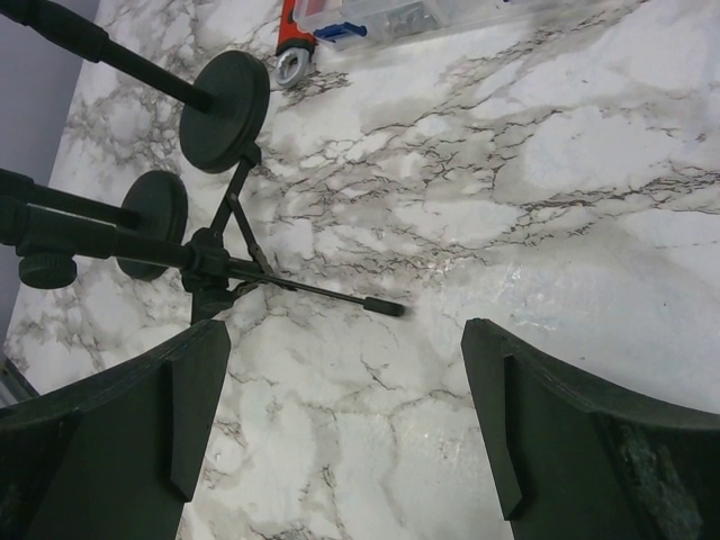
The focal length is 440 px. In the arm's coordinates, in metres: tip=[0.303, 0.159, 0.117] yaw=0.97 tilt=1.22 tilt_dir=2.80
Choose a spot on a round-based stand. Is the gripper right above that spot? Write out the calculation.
Round-based stand: pixel (236, 79)
Going straight down, the gripper lands at: (467, 351)
Gap right in the image ≈ -0.174 m
Gap up in the image ≈ 0.235 m
Image right, in the arm's axes = (cos(yaw), sin(yaw)) = (cos(0.97), sin(0.97)) = (0.565, 0.825)
Image up, in the arm's axes = (-sin(yaw), cos(yaw)) = (-0.825, 0.565)
Move = gap right × image right + gap up × image up = -0.174 × (0.565, 0.825) + 0.235 × (-0.825, 0.565) = (-0.292, -0.011) m
New position = tip + move = (0.303, 0.159) + (-0.292, -0.011) = (0.011, 0.148) m
Distance to move = √((-0.292)² + (-0.011)²) = 0.292 m
Lined up (within 0.02 m)? 0.292 ≥ 0.02, so no
